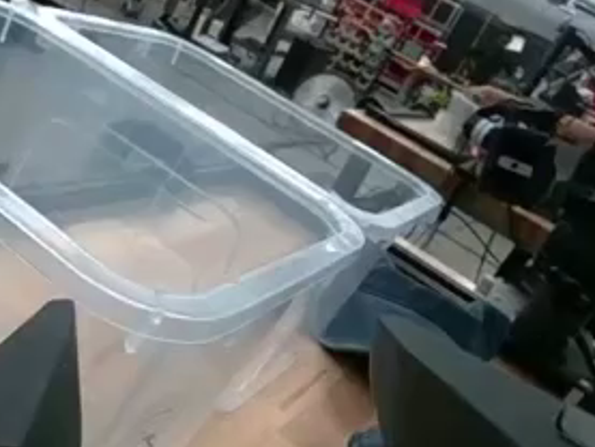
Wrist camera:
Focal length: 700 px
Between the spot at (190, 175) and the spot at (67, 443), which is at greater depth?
spot at (190, 175)
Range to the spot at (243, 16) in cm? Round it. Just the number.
406
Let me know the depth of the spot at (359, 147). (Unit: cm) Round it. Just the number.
53
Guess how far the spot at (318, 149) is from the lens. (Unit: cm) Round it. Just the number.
54
